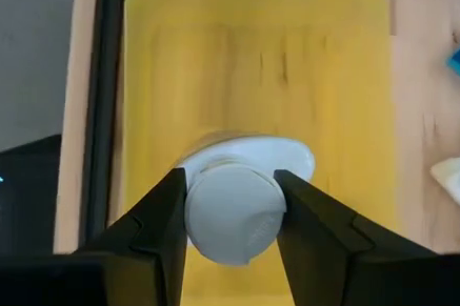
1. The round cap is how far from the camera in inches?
3.6
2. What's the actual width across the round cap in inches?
1.0
